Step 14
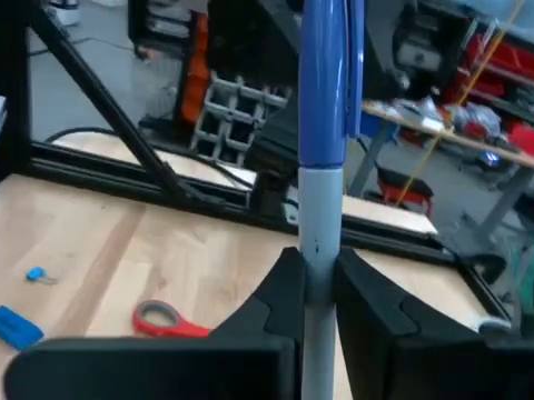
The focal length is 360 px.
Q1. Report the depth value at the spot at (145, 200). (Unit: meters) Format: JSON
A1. {"estimate_m": 0.53}

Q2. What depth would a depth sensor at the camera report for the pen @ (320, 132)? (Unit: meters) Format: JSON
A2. {"estimate_m": 0.09}

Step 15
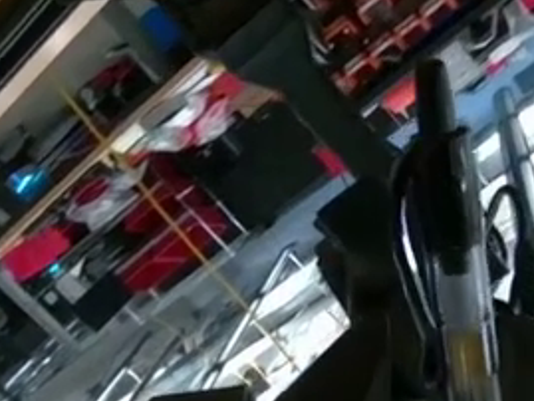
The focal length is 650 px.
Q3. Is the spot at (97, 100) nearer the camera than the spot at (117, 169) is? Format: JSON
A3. {"estimate": false}

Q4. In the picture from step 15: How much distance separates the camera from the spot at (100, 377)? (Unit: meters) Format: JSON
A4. {"estimate_m": 5.88}

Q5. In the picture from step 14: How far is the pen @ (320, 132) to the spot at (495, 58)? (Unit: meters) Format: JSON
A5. {"estimate_m": 5.08}

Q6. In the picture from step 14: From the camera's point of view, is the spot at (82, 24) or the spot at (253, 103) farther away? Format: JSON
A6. {"estimate": "spot at (82, 24)"}

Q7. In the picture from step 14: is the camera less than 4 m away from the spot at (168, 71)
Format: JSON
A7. {"estimate": true}

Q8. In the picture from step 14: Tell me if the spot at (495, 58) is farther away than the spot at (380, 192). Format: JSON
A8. {"estimate": true}

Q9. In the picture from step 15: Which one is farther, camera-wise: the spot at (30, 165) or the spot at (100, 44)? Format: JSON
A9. {"estimate": "spot at (30, 165)"}

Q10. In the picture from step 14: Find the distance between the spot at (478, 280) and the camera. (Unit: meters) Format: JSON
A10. {"estimate_m": 0.58}

